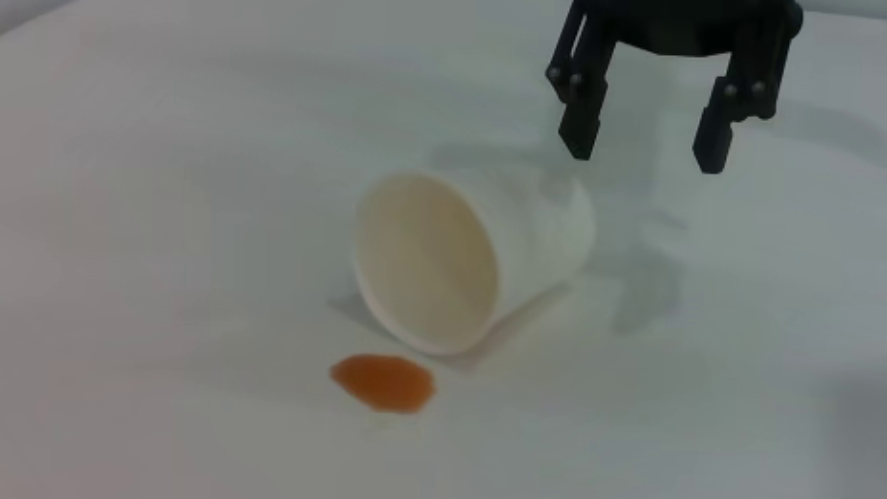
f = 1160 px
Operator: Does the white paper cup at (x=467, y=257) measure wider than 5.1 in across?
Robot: No
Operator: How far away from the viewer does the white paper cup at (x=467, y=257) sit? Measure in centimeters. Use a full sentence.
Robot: The estimated depth of the white paper cup at (x=467, y=257) from the camera is 46.1 cm.
